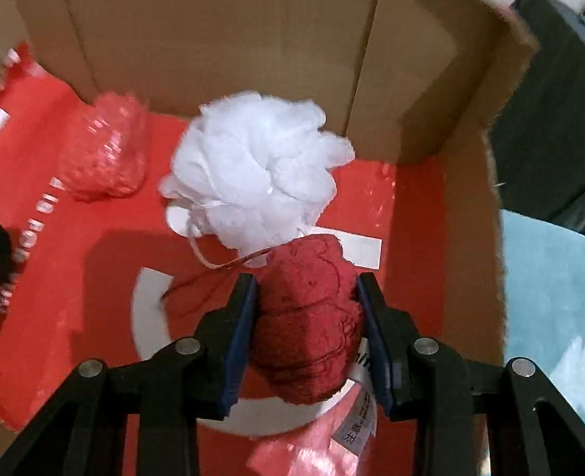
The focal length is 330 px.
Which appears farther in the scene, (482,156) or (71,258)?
(71,258)

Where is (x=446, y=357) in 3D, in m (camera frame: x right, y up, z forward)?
(0.037, -0.030, 0.072)

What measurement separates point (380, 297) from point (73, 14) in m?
0.26

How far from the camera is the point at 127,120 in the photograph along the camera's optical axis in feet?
0.57

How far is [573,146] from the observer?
45.1cm

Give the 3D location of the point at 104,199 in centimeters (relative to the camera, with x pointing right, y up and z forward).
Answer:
(-13.0, 2.3, 20.1)

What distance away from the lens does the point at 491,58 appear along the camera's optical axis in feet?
0.43

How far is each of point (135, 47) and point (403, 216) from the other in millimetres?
216

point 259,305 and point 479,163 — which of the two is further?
point 479,163

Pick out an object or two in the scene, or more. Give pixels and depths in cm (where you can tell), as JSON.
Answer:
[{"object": "dark-red yarn ball", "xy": [304, 329], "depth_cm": 10.1}, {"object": "white mesh pouf", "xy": [253, 173]}]

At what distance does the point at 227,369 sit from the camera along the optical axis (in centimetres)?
7.6

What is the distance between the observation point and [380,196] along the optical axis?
0.22 metres

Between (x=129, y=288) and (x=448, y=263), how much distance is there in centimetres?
18.0

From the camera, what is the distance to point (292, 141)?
6.19 inches

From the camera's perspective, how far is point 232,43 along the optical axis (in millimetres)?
170

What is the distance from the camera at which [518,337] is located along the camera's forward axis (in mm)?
181

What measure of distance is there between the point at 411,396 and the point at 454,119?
171 mm

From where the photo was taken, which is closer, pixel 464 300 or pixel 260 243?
pixel 464 300
